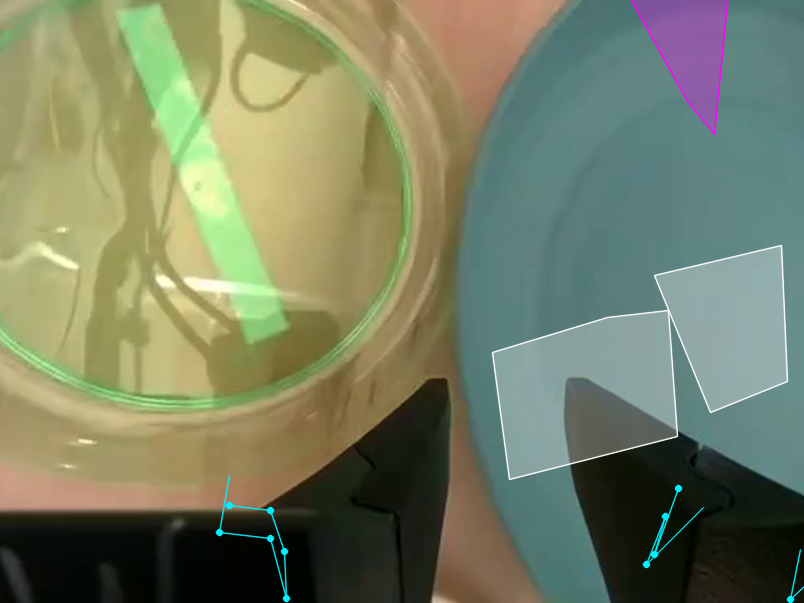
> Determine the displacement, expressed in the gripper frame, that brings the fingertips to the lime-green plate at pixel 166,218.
Using the gripper's own axes, the move from the fingertips to the lime-green plate at pixel 166,218 is 9.0 cm to the left, 2.7 cm up and 4.6 cm forward.
